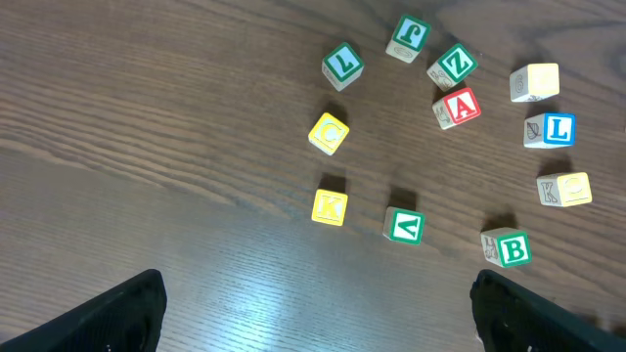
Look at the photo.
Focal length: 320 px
The yellow-faced cube at (329,132) has a width of 3 cm.
In this image, the depth of the yellow-faced cube at (329,132) is roughly 30 cm.
